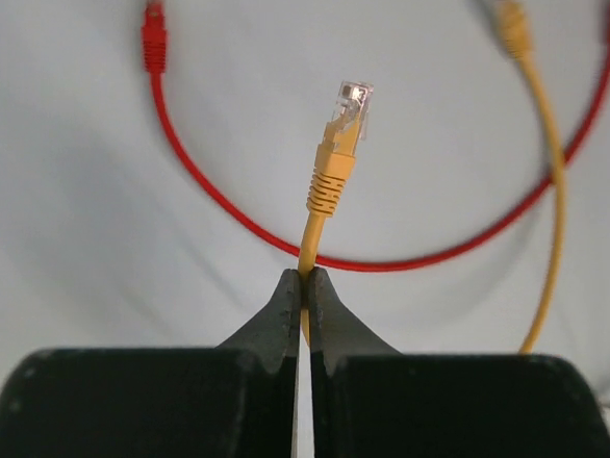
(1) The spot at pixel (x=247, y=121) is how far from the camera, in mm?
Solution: 234 mm.
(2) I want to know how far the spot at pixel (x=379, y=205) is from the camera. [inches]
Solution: 9.9 in.
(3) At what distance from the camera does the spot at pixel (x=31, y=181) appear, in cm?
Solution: 23.2 cm.
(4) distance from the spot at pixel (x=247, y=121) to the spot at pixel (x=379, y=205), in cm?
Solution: 9.4 cm.
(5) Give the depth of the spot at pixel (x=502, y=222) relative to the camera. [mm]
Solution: 263 mm.
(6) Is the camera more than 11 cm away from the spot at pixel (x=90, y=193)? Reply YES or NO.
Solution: YES.
